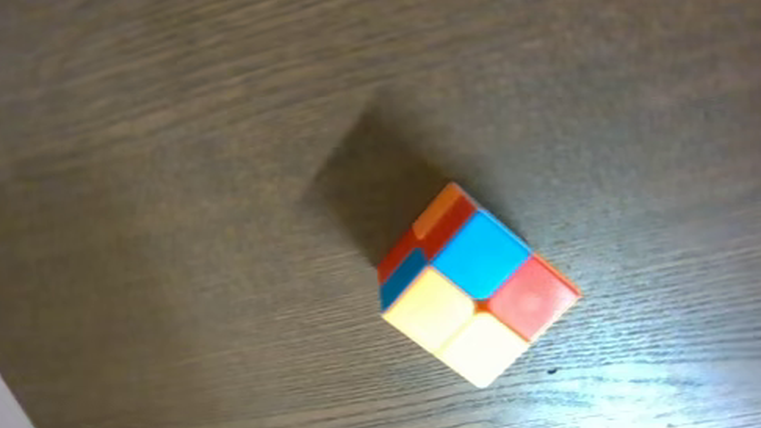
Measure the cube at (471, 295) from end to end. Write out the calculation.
Physical size ~ 6.2 cm
Opposite edges: (403, 237), (528, 344)
Size in the image = sqrt((528 - 403)**2 + (344 - 237)**2) = 165 px
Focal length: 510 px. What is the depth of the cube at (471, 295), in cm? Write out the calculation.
Distance from the camera = focal length * physical size / size in the image = 510 * 6.2 / 165 = 19.2 cm
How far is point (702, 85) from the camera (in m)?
0.193
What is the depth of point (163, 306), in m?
0.240
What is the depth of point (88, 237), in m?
0.230
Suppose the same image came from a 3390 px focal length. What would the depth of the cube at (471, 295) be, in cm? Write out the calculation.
Distance from the camera = focal length * physical size / size in the image = 3390 * 6.2 / 165 = 127.4 cm
